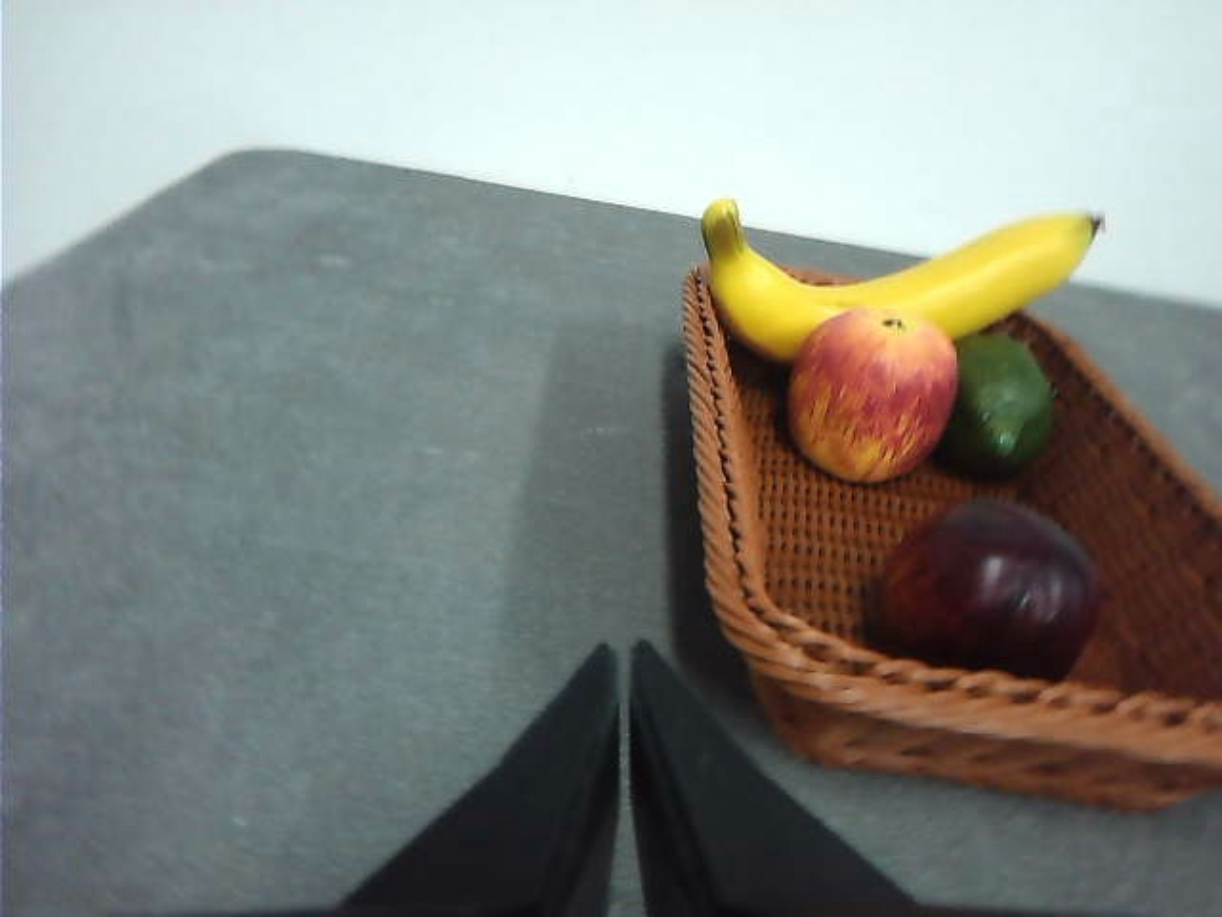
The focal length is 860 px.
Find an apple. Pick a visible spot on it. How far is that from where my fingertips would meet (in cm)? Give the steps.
Where the fingertips would meet: at (632, 667), depth ≈ 12.3 cm
Apple: at (873, 392), depth ≈ 35.0 cm
Forward = object depth − fingertip depth = 35.0 − 12.3 = 22.7 cm
Right of the fingertips ≈ 9.9 cm
Down from the fingertips ≈ -5.7 cm
Total distance = √(forward² + right² + down²) = √(22.7² + 9.9² + (-5.7)²) = 25.4 cm
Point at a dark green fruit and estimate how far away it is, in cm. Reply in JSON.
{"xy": [997, 402], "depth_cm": 37.8}
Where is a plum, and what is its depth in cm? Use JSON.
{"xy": [991, 587], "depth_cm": 25.3}
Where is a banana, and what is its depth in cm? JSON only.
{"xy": [898, 287], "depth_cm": 41.9}
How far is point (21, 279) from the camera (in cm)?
43.4
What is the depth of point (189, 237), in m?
0.51
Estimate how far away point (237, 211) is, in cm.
56.2
